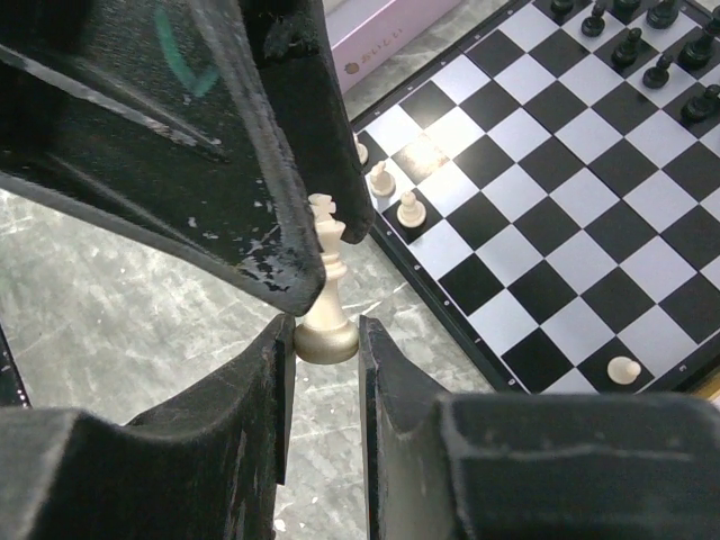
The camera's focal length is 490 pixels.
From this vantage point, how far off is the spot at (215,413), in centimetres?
8 cm
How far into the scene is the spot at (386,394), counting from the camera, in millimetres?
89 mm
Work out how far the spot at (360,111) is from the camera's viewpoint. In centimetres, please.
40 cm
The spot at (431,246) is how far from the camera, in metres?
0.34 m
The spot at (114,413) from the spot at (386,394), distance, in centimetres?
35 cm
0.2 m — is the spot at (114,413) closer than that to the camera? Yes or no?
no
